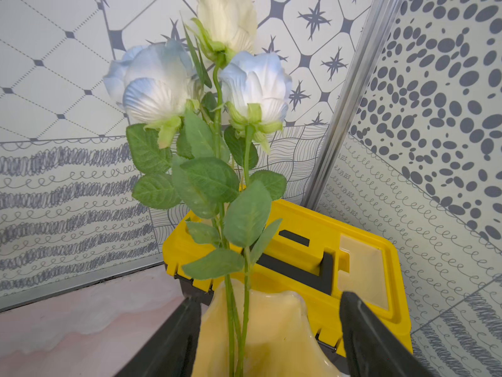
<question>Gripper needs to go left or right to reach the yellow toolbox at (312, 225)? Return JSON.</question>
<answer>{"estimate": "right"}</answer>
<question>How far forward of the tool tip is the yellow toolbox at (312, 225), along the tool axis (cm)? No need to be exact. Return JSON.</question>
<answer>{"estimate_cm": 23}</answer>
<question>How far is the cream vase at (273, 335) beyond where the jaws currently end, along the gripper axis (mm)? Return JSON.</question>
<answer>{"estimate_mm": 76}</answer>
